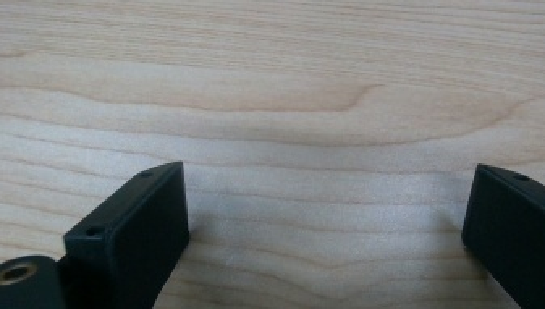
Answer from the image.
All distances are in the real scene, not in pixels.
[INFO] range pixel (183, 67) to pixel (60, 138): 6.0 cm.
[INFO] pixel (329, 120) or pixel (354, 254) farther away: Pixel (329, 120).
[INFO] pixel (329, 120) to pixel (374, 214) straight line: 4.4 cm.
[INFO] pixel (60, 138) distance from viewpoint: 15.3 cm.
